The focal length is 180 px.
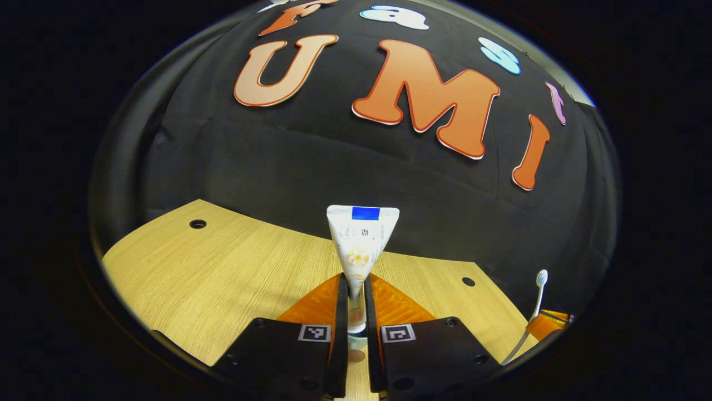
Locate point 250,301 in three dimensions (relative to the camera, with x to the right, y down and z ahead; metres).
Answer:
(-0.201, 0.208, 0.247)

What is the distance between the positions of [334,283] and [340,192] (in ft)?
1.151

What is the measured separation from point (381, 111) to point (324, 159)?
0.625 feet

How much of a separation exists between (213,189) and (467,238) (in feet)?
2.929

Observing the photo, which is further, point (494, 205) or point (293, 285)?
point (494, 205)

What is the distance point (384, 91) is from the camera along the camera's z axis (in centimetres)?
33.2

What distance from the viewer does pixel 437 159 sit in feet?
1.334

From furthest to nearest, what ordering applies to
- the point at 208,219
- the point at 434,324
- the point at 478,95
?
the point at 208,219
the point at 478,95
the point at 434,324

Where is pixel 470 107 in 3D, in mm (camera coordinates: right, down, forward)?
(295, -283, 319)

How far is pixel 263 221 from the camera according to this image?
1.712ft

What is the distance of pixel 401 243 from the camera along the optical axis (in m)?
0.544

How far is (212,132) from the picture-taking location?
373mm

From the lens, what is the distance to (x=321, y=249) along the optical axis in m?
0.498

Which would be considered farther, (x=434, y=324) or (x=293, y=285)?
(x=293, y=285)

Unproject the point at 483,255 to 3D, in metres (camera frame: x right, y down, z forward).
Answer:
(0.520, 0.236, 0.563)

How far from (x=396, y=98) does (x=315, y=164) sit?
0.887ft

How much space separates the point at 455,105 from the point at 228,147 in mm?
636

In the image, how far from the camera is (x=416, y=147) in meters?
0.396

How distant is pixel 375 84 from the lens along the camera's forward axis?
0.324 m

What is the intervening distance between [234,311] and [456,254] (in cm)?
69.5

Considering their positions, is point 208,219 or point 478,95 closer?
point 478,95

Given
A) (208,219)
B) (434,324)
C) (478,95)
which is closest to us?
(434,324)

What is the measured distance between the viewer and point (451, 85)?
29.5 centimetres
